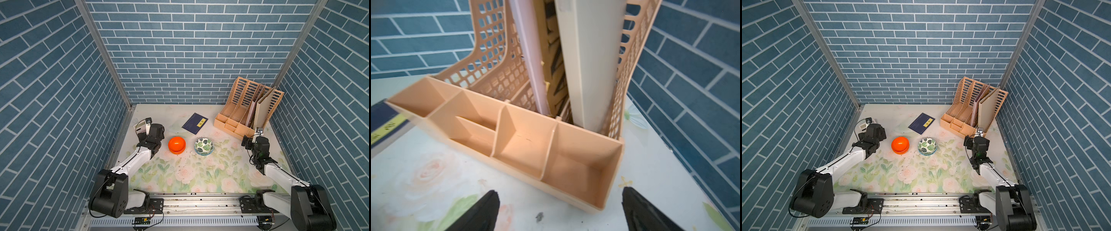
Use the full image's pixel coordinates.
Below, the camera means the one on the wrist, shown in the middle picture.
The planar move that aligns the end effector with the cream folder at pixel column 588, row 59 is 3.1 cm right and 7.9 cm up.
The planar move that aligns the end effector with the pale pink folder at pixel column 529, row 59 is 2.9 cm left and 7.9 cm up.
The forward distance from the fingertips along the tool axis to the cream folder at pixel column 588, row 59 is 8.1 cm.
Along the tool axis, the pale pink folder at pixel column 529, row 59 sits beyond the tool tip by 8.0 cm.
